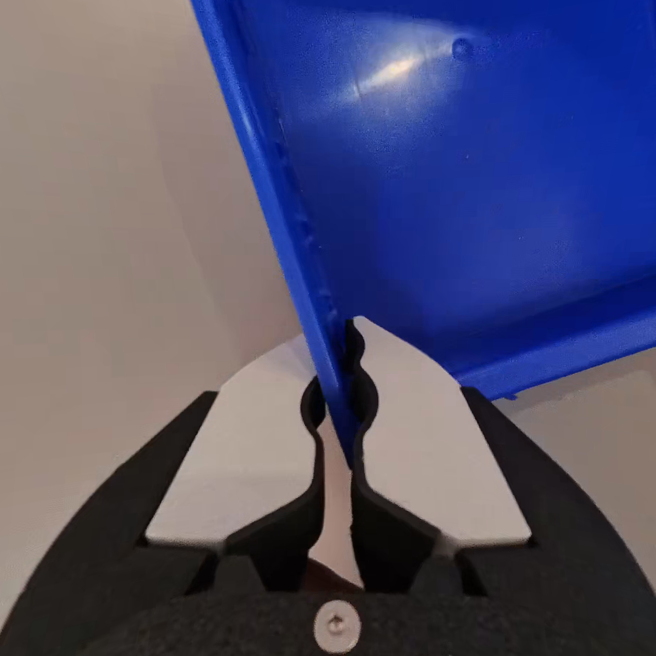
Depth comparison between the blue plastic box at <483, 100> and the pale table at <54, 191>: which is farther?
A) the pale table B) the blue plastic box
A
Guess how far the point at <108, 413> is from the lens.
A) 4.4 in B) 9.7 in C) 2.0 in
B
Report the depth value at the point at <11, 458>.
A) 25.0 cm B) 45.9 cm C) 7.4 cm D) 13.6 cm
A
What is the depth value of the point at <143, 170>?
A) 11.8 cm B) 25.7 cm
B
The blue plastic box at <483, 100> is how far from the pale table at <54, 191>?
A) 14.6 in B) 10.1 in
B
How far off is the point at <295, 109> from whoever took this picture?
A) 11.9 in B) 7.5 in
B
